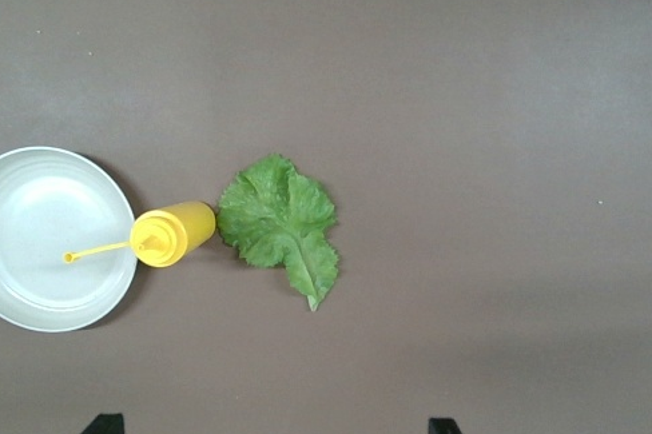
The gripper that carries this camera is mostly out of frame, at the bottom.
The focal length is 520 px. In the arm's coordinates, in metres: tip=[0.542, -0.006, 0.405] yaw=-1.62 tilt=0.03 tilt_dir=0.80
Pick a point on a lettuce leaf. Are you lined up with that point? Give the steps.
Lettuce leaf: at (277, 212)
Going straight down, the gripper lands at: (308, 261)
Offset right in the picture ≈ -0.032 m
Offset up in the picture ≈ 0.052 m
Picture right, in the arm's axes = (cos(yaw), sin(yaw)) = (cos(-1.62), sin(-1.62)) = (-0.049, -0.999)
Picture up, in the arm's axes = (-sin(yaw), cos(yaw)) = (0.999, -0.049)
Move = offset right × picture right + offset up × picture up = -0.032 × (-0.049, -0.999) + 0.052 × (0.999, -0.049) = (0.054, 0.029) m
Target = tip + move = (0.542, -0.006) + (0.054, 0.029) = (0.596, 0.023) m
Length of the move = √(0.054² + 0.029²) = 0.061 m
Lined up (within 0.02 m)? 0.061 ≥ 0.02, so no
